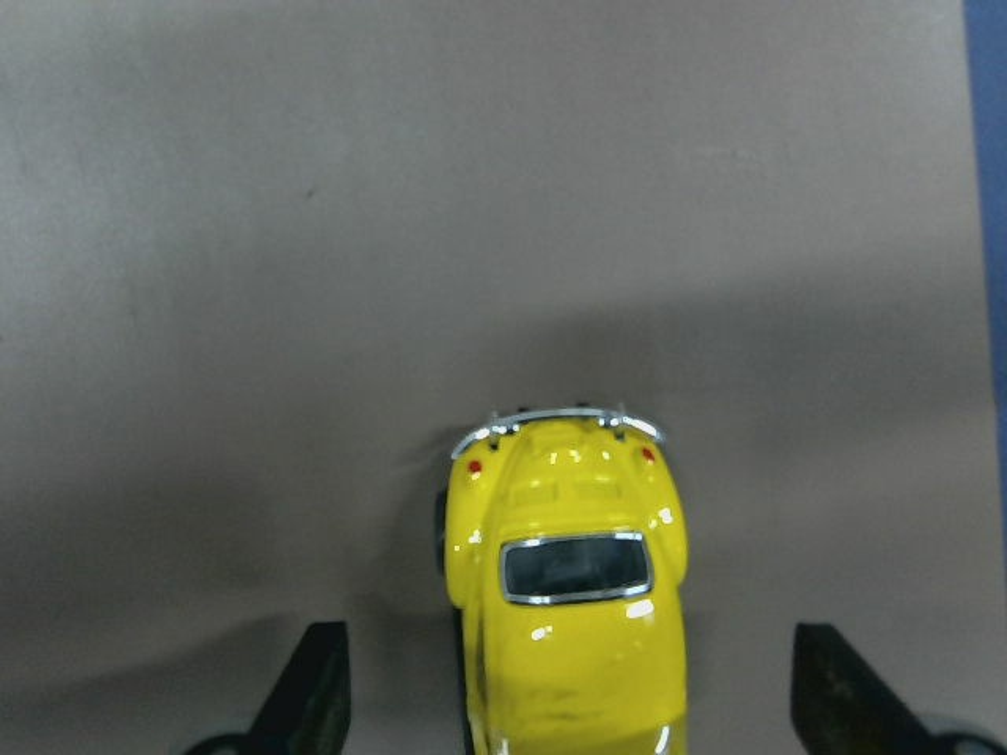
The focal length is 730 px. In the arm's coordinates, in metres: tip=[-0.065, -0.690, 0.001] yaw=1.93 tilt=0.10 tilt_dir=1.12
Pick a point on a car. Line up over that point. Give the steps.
Car: pixel (564, 541)
Where the gripper would land: (564, 640)
Error right in the image ≈ -0.005 m
Error up in the image ≈ 0.036 m
Image right, in the arm's axes = (cos(yaw), sin(yaw)) = (cos(1.93), sin(1.93)) = (-0.352, 0.936)
Image up, in the arm's axes = (-sin(yaw), cos(yaw)) = (-0.936, -0.352)
Move = error right × image right + error up × image up = -0.005 × (-0.352, 0.936) + 0.036 × (-0.936, -0.352) = (-0.032, -0.017) m
New position = tip + move = (-0.065, -0.690) + (-0.032, -0.017) = (-0.097, -0.707) m
Length of the move = √((-0.032)² + (-0.017)²) = 0.036 m
Lined up to begin with (within 0.02 m)? 0.036 ≥ 0.02, so no
